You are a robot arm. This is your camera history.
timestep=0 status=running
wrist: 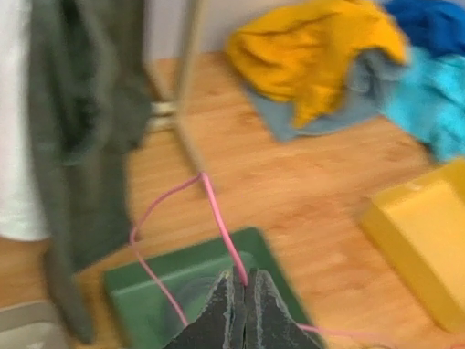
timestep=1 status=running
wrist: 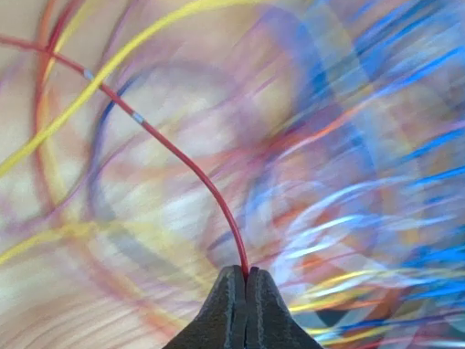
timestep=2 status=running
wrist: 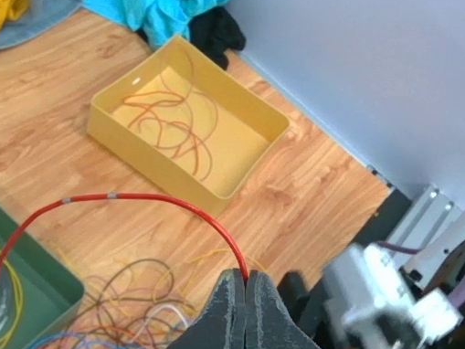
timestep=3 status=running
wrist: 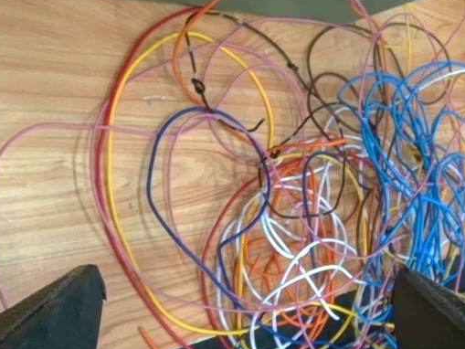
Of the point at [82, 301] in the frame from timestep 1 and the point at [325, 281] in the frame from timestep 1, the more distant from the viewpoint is the point at [325, 281] in the frame from timestep 1.
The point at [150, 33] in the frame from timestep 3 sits 0.284 metres from the camera.
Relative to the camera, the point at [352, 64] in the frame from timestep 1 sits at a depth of 0.307 metres.
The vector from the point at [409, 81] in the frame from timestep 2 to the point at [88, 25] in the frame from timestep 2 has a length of 0.462 metres.
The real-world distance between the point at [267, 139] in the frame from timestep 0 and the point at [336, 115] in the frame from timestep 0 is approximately 0.127 metres.
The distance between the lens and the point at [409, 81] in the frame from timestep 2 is 0.851 metres.
